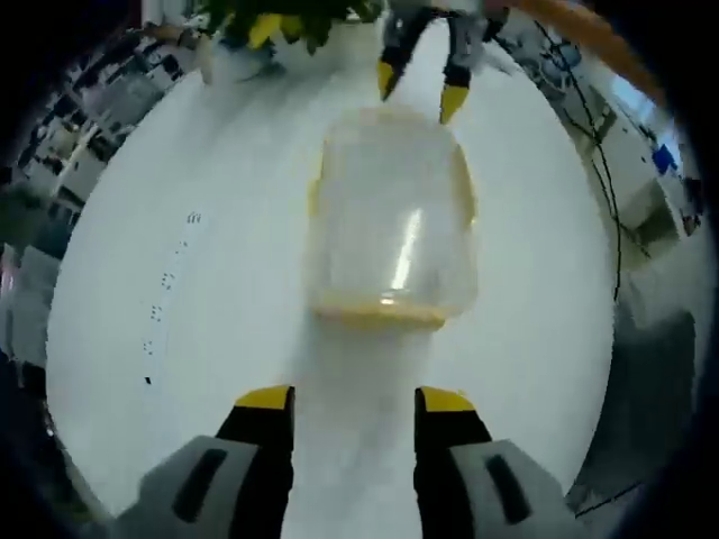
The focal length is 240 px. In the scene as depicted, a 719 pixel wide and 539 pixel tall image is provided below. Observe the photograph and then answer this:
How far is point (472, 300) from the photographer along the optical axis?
20.3 cm

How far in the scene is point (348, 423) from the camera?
172mm

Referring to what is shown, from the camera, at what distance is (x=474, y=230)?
0.224 metres

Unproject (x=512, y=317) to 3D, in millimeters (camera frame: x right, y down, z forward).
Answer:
(154, 39, 196)

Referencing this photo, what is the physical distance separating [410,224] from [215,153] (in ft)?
0.999

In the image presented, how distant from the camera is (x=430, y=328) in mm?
197

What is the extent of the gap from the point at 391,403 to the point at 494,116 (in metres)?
0.456

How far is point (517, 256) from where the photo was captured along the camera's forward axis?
0.704 feet

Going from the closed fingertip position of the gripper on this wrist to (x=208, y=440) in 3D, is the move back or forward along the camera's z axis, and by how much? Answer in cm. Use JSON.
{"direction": "back", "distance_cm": 7.4}

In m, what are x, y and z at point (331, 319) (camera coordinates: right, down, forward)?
(-0.022, 0.036, 0.201)

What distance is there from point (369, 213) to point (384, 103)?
214 millimetres

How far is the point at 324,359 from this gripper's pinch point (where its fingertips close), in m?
0.073

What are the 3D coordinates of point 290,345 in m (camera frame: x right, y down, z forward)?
(-0.058, 0.059, 0.195)

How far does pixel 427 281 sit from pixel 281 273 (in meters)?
0.135

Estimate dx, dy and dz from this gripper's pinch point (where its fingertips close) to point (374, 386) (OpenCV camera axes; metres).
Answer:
(0.017, 0.040, 0.058)

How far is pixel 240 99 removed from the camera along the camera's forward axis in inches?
12.89

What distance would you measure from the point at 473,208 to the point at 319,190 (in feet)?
0.557

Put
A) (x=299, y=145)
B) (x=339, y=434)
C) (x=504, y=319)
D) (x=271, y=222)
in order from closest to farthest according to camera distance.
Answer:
(x=339, y=434) → (x=504, y=319) → (x=271, y=222) → (x=299, y=145)

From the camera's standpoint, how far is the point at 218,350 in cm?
19.2

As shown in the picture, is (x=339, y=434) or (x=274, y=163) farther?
(x=274, y=163)

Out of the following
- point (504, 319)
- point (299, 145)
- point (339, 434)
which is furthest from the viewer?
point (299, 145)

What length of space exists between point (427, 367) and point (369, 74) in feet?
1.592

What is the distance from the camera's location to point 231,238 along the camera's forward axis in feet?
0.748

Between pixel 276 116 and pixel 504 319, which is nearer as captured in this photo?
pixel 504 319

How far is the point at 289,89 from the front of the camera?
1.055ft

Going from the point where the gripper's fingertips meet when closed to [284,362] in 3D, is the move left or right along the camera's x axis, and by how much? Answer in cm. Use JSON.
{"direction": "left", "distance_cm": 6.0}

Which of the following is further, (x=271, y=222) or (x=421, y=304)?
(x=271, y=222)
